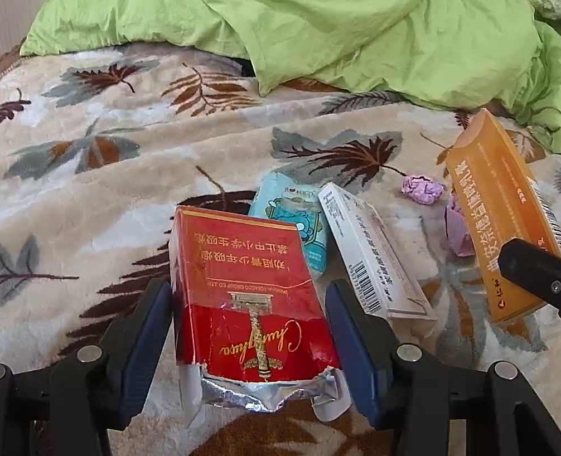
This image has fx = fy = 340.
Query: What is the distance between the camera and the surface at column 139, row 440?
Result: 12.8 cm
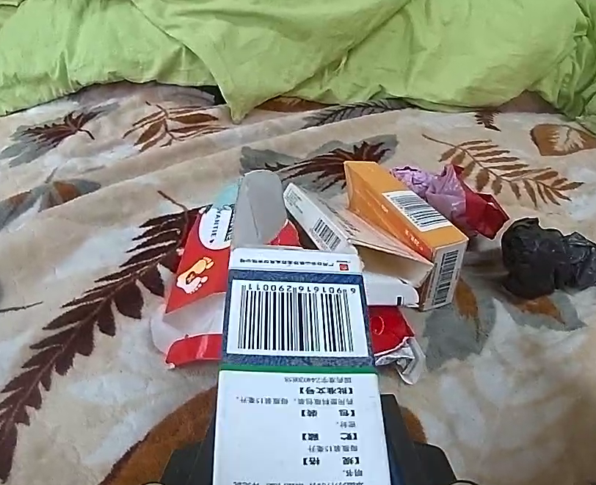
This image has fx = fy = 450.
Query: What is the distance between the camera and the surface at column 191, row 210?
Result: 33.1 cm
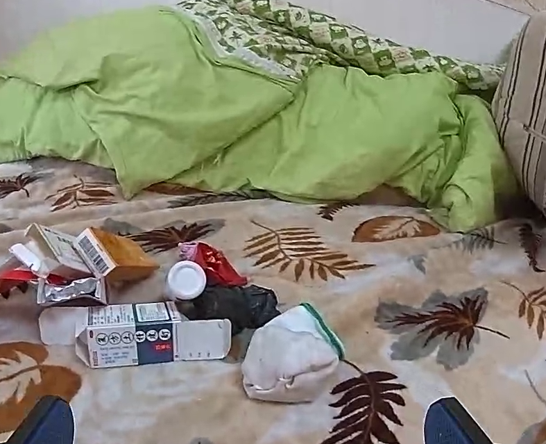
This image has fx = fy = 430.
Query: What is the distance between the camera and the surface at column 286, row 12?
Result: 86.1 cm
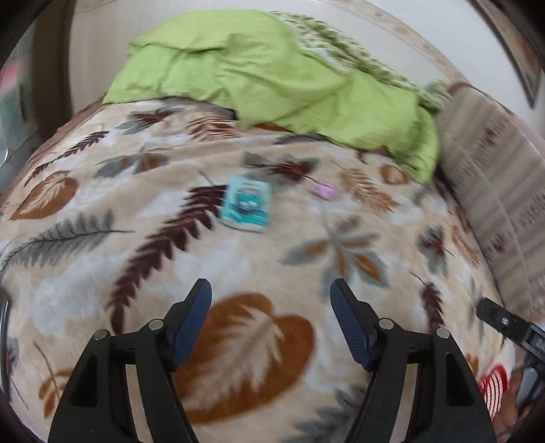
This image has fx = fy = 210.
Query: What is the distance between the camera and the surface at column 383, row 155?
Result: 59.3 cm
